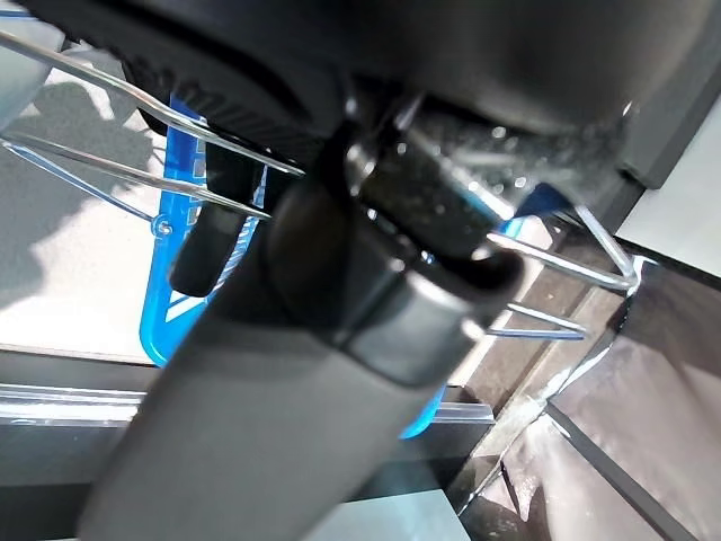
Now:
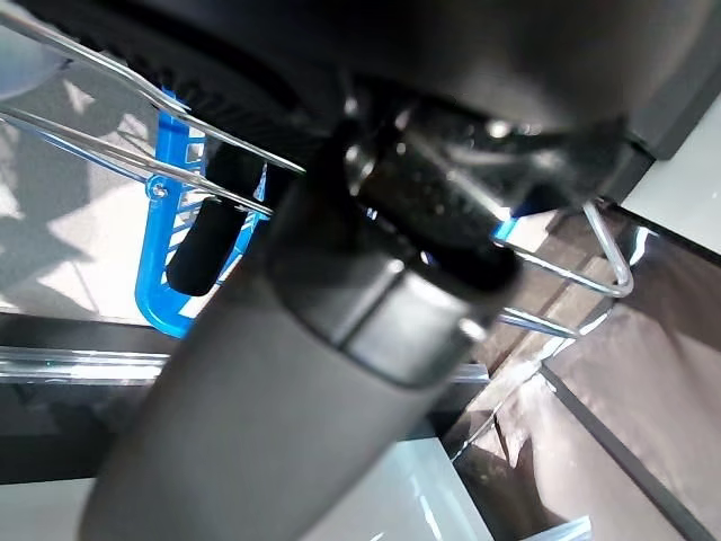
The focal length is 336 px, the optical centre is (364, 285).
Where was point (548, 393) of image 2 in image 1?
[556, 435]
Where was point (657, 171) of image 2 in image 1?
[648, 201]
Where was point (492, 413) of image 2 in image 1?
[499, 459]
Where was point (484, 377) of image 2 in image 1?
[489, 417]
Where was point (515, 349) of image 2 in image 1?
[519, 387]
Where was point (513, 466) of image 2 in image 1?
[524, 519]
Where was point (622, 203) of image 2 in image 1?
[616, 232]
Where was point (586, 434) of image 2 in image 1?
[600, 479]
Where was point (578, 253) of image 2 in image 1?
[576, 283]
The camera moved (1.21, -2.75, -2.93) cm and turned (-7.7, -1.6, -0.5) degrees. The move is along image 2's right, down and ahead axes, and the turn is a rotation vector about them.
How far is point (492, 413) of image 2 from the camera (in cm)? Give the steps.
In image 1: (499, 459)
Lens distortion: small
Without the rotation = (499, 459) rotated by (7.7, 1.6, 0.5) degrees = (501, 408)
Parallax in x = 501 - 492 = 9 px, too small to triangulate
Estimated depth ≈ 110.6 cm
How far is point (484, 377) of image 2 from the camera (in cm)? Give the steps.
In image 1: (489, 417)
Lens distortion: small
Without the rotation = (489, 417) rotated by (7.7, 1.6, 0.5) degrees = (493, 369)
Parallax in x = 493 - 484 = 9 px, too small to triangulate
Estimated depth ≈ 95.3 cm
